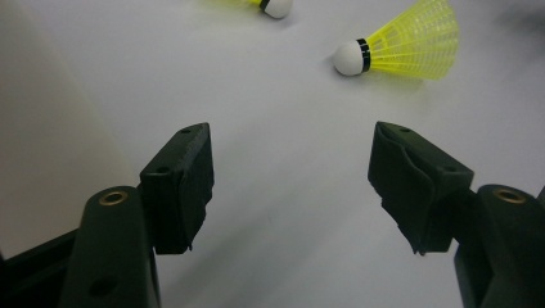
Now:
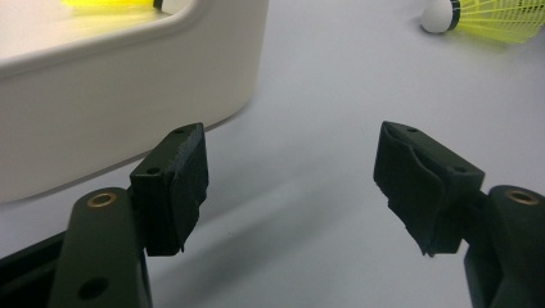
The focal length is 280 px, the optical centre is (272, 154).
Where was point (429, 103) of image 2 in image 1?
[344, 167]
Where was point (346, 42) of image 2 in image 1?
[253, 102]
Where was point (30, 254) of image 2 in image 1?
on the gripper
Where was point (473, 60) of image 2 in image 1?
[390, 102]
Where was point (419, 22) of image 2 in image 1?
[334, 61]
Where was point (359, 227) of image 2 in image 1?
out of view
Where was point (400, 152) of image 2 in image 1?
on the gripper
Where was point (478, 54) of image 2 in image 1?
[395, 93]
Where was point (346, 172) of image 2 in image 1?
[252, 278]
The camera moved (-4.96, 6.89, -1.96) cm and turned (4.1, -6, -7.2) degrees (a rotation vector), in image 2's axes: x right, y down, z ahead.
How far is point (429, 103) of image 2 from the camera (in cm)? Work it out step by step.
In image 1: (344, 167)
Lens distortion: small
Corrected for the turn = (344, 167) rotated by (-4.1, 6, 7.2) degrees = (373, 199)
Parallax in y = 199 - 103 = 96 px
Pixels from centre = 199 - 154 = 45 px
Depth = (focal length * move down - pixels from centre * move ahead) / parallax = (280 * 6.89 - 45 * (-1.96)) / 96 = (1929.2 - (-88.2)) / 96 = 2017.4 / 96 = 21.0 cm
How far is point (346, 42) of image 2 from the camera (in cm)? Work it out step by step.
In image 1: (253, 102)
Lens distortion: small
Corrected for the turn = (253, 102) rotated by (-4.1, 6, 7.2) degrees = (288, 122)
Parallax in y = 122 - 42 = 80 px
Pixels from centre = 122 - 154 = -32 px
Depth = (focal length * move down - pixels from centre * move ahead) / parallax = (280 * 6.89 - (-32) * (-1.96)) / 80 = (1929.2 - 62.72) / 80 = 1866.48 / 80 = 23.3 cm
